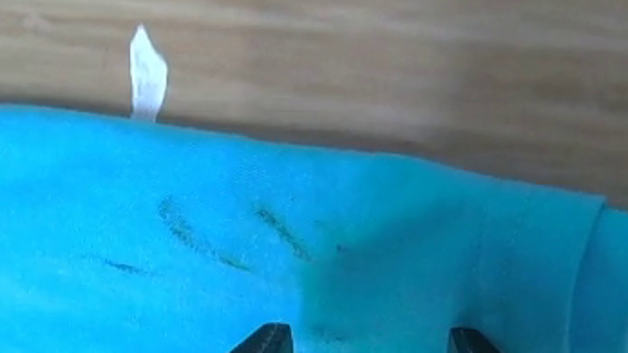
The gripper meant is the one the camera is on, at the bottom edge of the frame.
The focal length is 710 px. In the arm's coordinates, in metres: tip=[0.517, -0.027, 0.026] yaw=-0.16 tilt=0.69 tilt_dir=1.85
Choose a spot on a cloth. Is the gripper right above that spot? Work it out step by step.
Cloth: at (15, 221)
Going straight down, the gripper lands at: (375, 331)
Offset right in the picture ~ -0.100 m
Offset up in the picture ~ 0.017 m
Picture right, in the arm's axes = (cos(yaw), sin(yaw)) = (cos(-0.16), sin(-0.16)) = (0.987, -0.159)
Picture up, in the arm's axes = (-sin(yaw), cos(yaw)) = (0.159, 0.987)
Move = offset right * picture right + offset up * picture up = -0.100 * (0.987, -0.159) + 0.017 * (0.159, 0.987) = (-0.096, 0.033) m
New position = tip + move = (0.517, -0.027) + (-0.096, 0.033) = (0.421, 0.006) m
Length of the move = sqrt((-0.096)**2 + 0.033**2) = 0.102 m
Lined up (within 0.02 m)? 0.102 >= 0.02, so no
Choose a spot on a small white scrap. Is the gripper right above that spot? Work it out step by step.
Small white scrap: at (145, 75)
Going straight down, the gripper lands at: (375, 331)
Offset right in the picture ~ -0.057 m
Offset up in the picture ~ 0.055 m
Picture right, in the arm's axes = (cos(yaw), sin(yaw)) = (cos(-0.16), sin(-0.16)) = (0.987, -0.159)
Picture up, in the arm's axes = (-sin(yaw), cos(yaw)) = (0.159, 0.987)
Move = offset right * picture right + offset up * picture up = -0.057 * (0.987, -0.159) + 0.055 * (0.159, 0.987) = (-0.048, 0.063) m
New position = tip + move = (0.517, -0.027) + (-0.048, 0.063) = (0.469, 0.036) m
Length of the move = sqrt((-0.048)**2 + 0.063**2) = 0.079 m
Lined up (within 0.02 m)? 0.079 >= 0.02, so no
